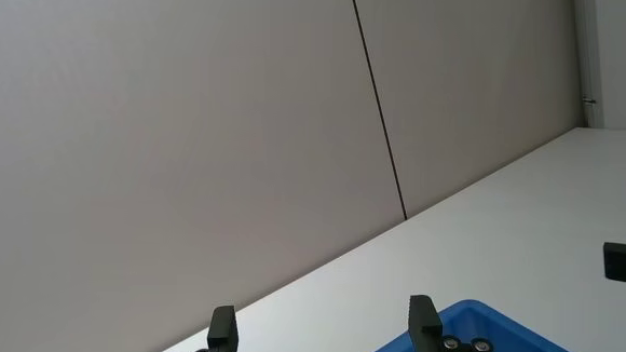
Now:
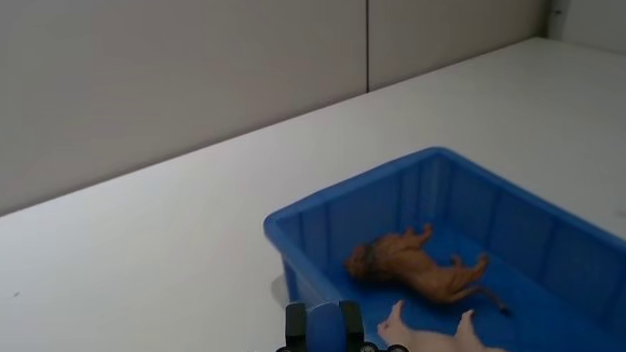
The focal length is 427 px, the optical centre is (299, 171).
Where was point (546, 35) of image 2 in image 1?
[586, 124]
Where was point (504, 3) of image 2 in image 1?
[531, 104]
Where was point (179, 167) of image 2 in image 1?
hidden
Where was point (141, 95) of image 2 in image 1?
[182, 268]
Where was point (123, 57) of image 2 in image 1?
[162, 238]
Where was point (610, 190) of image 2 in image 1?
out of view
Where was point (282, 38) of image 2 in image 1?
[308, 188]
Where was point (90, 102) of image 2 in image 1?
[135, 283]
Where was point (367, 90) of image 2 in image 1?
[405, 217]
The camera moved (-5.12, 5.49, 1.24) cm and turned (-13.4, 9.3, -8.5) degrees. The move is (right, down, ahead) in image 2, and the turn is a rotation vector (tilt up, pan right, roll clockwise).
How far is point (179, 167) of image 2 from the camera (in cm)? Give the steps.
Match in image 1: hidden, so can't triangulate
Depth ≈ 49.5 cm
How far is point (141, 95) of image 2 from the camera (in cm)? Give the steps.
Match in image 1: (182, 268)
Lens distortion: small
Corrected for the turn = (182, 268) rotated by (13.4, -9.3, 8.5) degrees = (100, 145)
Disparity in y = 145 − 95 = 50 px
Pixels from centre = 145 − 171 = -26 px
Depth = (focal length × move down − pixels from centre × move ahead) / disparity = (427 × 5.49 − (-26) × 1.24) / 50 = (2344.23 − (-32.24)) / 50 = 2376.47 / 50 = 47.5 cm
